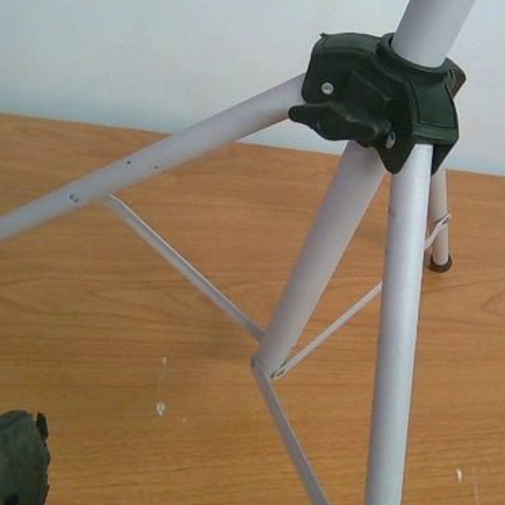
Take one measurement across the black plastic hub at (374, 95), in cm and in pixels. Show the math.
Actual size: about 5.7 cm
Edge pixels: (308, 66), (458, 133)
Size in the image = sqrt((458 - 308)^2 + (133 - 66)^2) = 164 px
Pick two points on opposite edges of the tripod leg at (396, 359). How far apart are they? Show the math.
Actual size: about 1.2 cm
Edge pixels: (377, 358), (412, 361)
Size in the image = sqrt((412 - 377)^2 + (361 - 358)^2) = 35 px
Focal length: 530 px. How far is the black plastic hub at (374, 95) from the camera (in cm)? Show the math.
Depth = focal length * actual size / size in the image = 530 * 5.7 / 164 = 18.4 cm
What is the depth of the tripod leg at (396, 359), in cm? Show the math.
Depth = focal length * actual size / size in the image = 530 * 1.2 / 35 = 18.2 cm
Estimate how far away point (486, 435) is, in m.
0.389
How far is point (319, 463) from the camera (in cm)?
34.0
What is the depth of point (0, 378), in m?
0.321
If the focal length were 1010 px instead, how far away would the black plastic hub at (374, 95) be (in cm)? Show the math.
Depth = focal length * actual size / size in the image = 1010 * 5.7 / 164 = 35.1 cm
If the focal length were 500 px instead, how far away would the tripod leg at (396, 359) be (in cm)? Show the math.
Depth = focal length * actual size / size in the image = 500 * 1.2 / 35 = 17.1 cm
